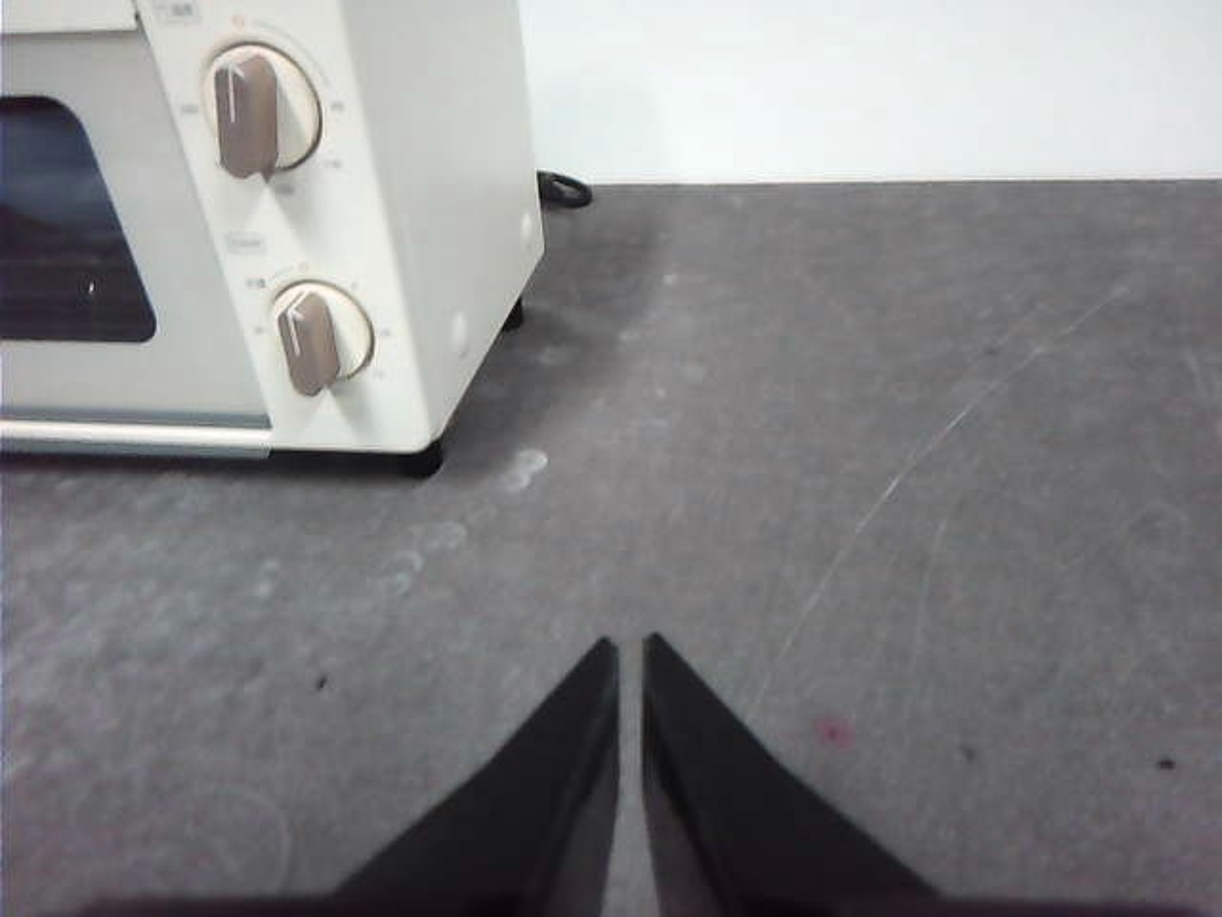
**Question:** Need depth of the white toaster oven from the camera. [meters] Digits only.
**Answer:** 0.288

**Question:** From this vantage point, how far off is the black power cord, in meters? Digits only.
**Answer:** 0.666

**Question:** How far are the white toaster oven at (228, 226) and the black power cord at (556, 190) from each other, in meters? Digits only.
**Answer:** 0.407

